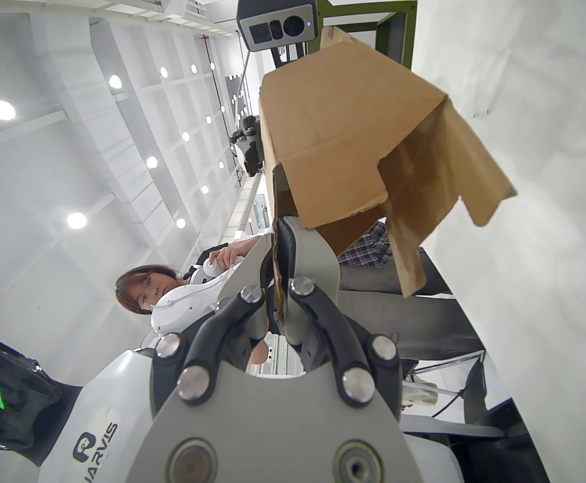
depth to pixel [57, 305]	3.17 meters.
Euclidean distance pixel [57, 305] to pixel [141, 258]	1.47 meters.
less depth (pixel [107, 72] vs pixel [186, 101])	Pixel [107, 72].
camera range to pixel [467, 94]	0.25 meters.
